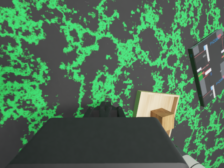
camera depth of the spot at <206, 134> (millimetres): 340
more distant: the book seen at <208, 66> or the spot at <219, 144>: spot at <219, 144>
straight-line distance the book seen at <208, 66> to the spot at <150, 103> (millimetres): 190
